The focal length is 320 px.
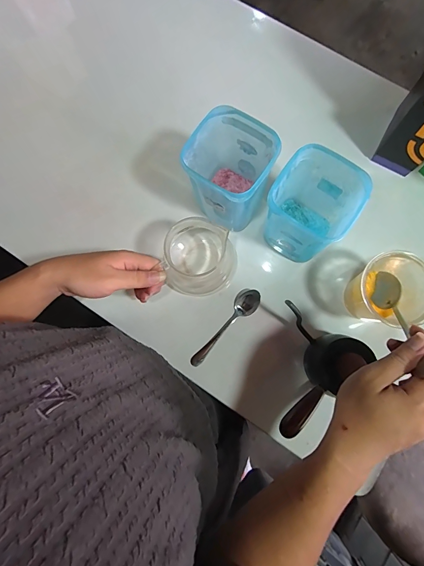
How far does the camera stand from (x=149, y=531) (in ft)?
0.689

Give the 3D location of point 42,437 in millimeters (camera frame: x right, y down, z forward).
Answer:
(-103, 94, 210)

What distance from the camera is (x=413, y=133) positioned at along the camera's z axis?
1.336 ft

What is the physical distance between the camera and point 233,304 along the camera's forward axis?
1.558 ft

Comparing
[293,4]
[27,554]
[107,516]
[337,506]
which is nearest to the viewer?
[27,554]

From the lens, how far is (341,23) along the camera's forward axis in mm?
1664

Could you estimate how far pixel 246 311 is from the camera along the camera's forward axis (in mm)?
467

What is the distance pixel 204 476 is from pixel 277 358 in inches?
7.13

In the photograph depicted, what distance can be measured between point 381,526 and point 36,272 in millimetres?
725

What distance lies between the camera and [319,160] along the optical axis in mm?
369

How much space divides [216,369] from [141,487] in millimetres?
248

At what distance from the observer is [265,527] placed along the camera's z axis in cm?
30.5

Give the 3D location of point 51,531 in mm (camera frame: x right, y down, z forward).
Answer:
(-79, 124, 174)

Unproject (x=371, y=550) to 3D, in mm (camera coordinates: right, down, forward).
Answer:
(521, 861, 1054)

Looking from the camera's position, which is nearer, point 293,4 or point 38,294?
point 38,294

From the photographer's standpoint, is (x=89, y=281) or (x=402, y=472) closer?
(x=89, y=281)

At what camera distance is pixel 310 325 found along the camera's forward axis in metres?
0.468

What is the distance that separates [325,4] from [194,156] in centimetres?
202.2

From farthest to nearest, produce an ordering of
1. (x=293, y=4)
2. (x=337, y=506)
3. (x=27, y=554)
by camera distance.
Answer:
(x=293, y=4) > (x=337, y=506) > (x=27, y=554)

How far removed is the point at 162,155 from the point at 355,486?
50.1cm

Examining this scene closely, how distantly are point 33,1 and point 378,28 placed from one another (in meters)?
1.743

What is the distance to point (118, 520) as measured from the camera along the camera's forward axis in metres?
0.199

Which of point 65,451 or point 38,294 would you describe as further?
point 38,294
